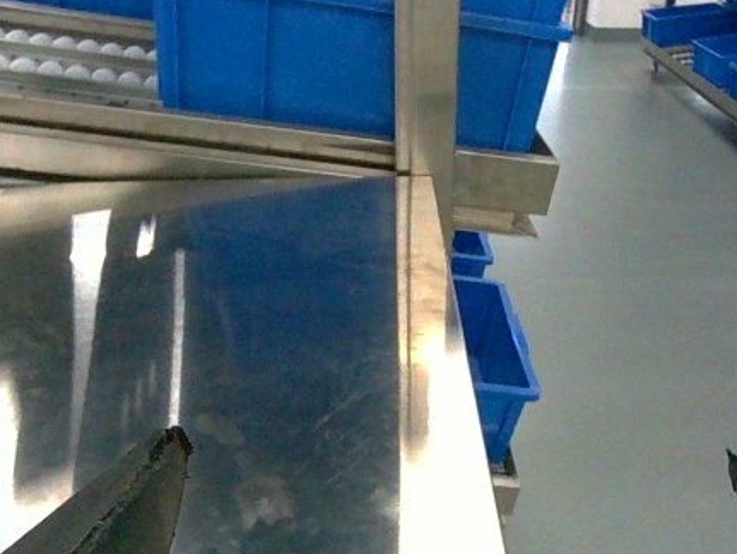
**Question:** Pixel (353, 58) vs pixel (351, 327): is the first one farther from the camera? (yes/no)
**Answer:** Yes

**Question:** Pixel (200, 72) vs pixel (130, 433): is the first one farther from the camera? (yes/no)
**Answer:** Yes

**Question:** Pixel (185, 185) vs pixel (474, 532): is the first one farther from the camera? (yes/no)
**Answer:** Yes

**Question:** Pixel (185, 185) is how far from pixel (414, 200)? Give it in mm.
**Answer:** 251 mm

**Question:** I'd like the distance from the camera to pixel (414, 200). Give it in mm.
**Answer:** 706 mm

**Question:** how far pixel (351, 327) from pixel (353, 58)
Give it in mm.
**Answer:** 405 mm

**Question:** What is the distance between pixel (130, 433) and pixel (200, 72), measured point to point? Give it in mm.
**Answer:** 526 mm

